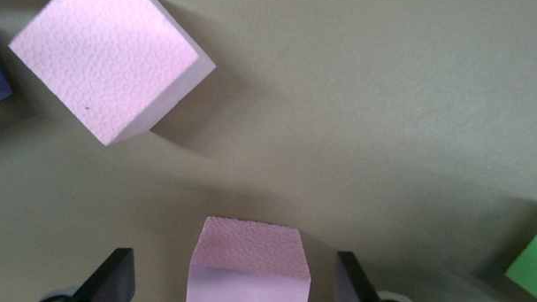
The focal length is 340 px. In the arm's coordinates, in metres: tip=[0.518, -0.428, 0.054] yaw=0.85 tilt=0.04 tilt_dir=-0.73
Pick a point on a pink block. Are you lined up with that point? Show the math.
Pink block: at (246, 282)
Going straight down, the gripper lands at: (235, 262)
Error right in the picture ≈ 0.005 m
Error up in the picture ≈ -0.007 m
Picture right, in the arm's axes = (cos(yaw), sin(yaw)) = (cos(0.85), sin(0.85)) = (0.660, 0.751)
Picture up, in the arm's axes = (-sin(yaw), cos(yaw)) = (-0.751, 0.660)
Move = error right × picture right + error up × picture up = 0.005 × (0.660, 0.751) + (-0.007) × (-0.751, 0.660) = (0.009, -0.001) m
New position = tip + move = (0.518, -0.428) + (0.009, -0.001) = (0.527, -0.429) m
Distance to move = √(0.009² + (-0.001)²) = 0.009 m
Lined up (within 0.02 m)? 0.009 < 0.02, so yes
